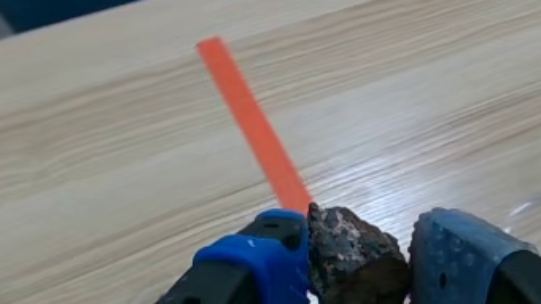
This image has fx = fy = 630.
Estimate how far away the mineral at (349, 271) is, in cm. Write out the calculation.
Real size ≈ 2.2 cm
Edge pixels: (310, 274), (408, 269)
Apparent size = √((408 - 310)² + (274 - 269)²) = 98 px
Depth = focal length × real size / apparent size = 630 × 2.2 / 98 = 14.1 cm
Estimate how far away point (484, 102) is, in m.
0.45
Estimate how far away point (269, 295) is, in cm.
11.6
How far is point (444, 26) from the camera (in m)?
0.48
